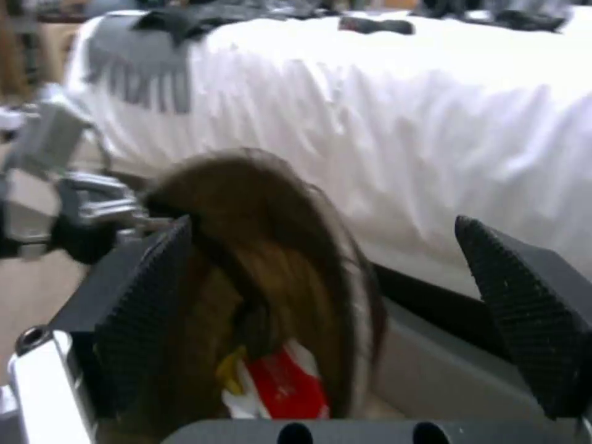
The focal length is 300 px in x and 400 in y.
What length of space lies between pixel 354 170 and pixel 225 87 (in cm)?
33.7

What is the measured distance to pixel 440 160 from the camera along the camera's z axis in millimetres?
444

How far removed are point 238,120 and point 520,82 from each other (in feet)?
1.659

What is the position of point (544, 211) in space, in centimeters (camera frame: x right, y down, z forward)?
(31.6, -0.9, 38.2)

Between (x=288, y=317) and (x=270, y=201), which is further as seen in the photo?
(x=288, y=317)

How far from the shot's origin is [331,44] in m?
0.546

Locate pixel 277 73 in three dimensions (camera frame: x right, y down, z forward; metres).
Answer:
(-0.040, -0.218, 0.591)

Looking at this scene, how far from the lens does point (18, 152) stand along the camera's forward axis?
0.799 ft

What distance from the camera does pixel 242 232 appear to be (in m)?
0.341

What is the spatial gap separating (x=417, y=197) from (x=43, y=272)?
1030mm

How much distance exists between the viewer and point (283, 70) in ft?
1.914

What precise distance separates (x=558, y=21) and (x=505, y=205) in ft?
2.703

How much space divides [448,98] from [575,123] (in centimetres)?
14.5

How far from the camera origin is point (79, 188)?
27.8cm

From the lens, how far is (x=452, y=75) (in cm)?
43.3

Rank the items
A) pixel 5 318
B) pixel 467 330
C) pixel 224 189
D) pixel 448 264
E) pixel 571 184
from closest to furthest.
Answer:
pixel 224 189 < pixel 571 184 < pixel 448 264 < pixel 467 330 < pixel 5 318

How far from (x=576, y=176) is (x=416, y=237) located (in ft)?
0.674

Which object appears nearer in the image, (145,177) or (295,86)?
(295,86)

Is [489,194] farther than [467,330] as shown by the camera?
No

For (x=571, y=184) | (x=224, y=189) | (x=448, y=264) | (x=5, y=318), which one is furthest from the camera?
(x=5, y=318)

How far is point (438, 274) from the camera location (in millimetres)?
510

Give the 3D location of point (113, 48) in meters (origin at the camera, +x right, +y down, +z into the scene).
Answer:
(-0.519, -0.363, 0.832)

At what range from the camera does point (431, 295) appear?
22.29 inches
